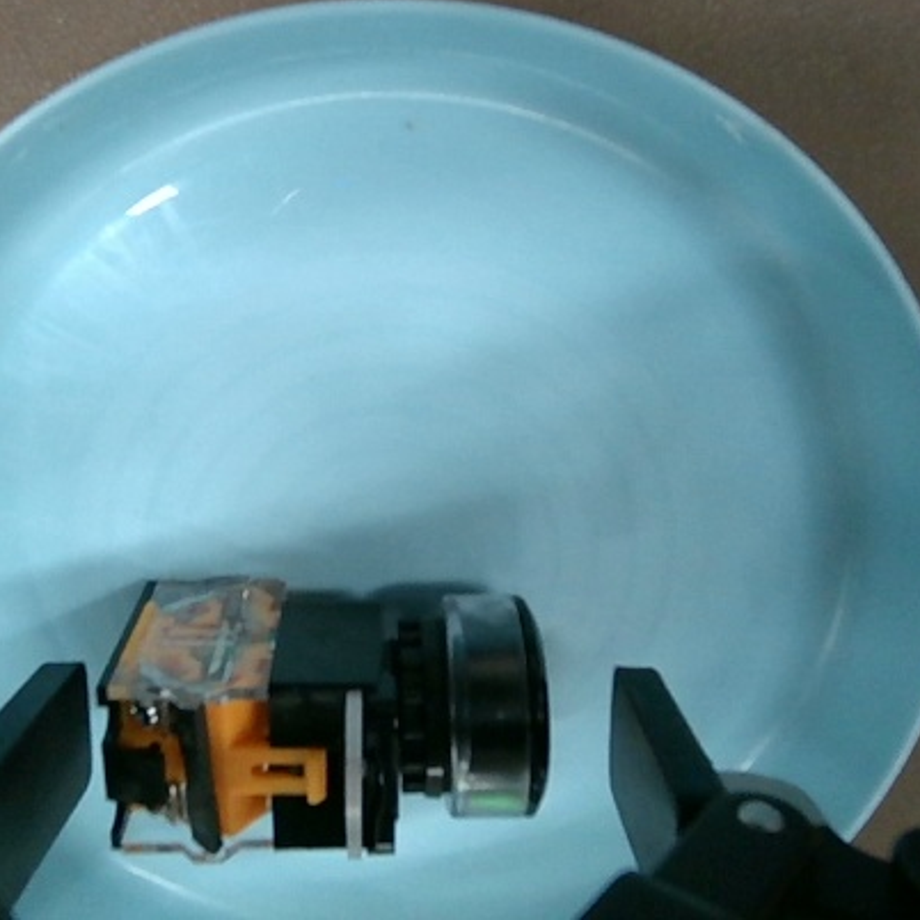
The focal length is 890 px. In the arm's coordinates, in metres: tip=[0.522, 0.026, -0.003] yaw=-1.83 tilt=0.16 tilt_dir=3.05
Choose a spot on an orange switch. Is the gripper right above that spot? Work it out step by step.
Orange switch: pixel (257, 726)
Going straight down, the gripper lands at: (349, 716)
Error right in the image ≈ -0.012 m
Error up in the image ≈ 0.019 m
Image right, in the arm's axes = (cos(yaw), sin(yaw)) = (cos(-1.83), sin(-1.83)) = (-0.256, -0.967)
Image up, in the arm's axes = (-sin(yaw), cos(yaw)) = (0.967, -0.256)
Move = error right × image right + error up × image up = -0.012 × (-0.256, -0.967) + 0.019 × (0.967, -0.256) = (0.021, 0.007) m
New position = tip + move = (0.522, 0.026) + (0.021, 0.007) = (0.543, 0.033) m
Distance to move = √(0.021² + 0.007²) = 0.022 m
Lined up (within 0.02 m)? 0.022 ≥ 0.02, so no
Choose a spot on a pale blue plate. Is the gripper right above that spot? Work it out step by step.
Pale blue plate: pixel (399, 259)
Going straight down, the gripper lands at: (349, 716)
Error right in the image ≈ 0.011 m
Error up in the image ≈ 0.084 m
Image right, in the arm's axes = (cos(yaw), sin(yaw)) = (cos(-1.83), sin(-1.83)) = (-0.256, -0.967)
Image up, in the arm's axes = (-sin(yaw), cos(yaw)) = (0.967, -0.256)
Move = error right × image right + error up × image up = 0.011 × (-0.256, -0.967) + 0.084 × (0.967, -0.256) = (0.078, -0.032) m
New position = tip + move = (0.522, 0.026) + (0.078, -0.032) = (0.600, -0.006) m
Distance to move = √(0.078² + (-0.032)²) = 0.084 m
Lined up (within 0.02 m)? 0.084 ≥ 0.02, so no
